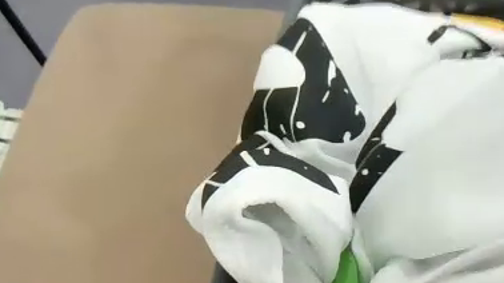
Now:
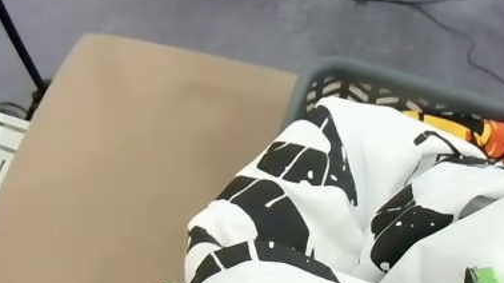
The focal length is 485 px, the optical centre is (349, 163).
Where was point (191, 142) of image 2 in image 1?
[195, 99]
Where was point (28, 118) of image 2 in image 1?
hidden
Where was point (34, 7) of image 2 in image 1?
[51, 15]
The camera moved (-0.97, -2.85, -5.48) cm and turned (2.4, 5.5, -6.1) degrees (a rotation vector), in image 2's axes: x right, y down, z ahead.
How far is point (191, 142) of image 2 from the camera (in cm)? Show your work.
Match in image 1: (195, 99)
Lens distortion: too large to triangulate
Depth ≈ 38.8 cm
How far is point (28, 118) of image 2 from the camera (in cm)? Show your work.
Match in image 1: hidden, so can't triangulate
Depth ≈ 92.4 cm
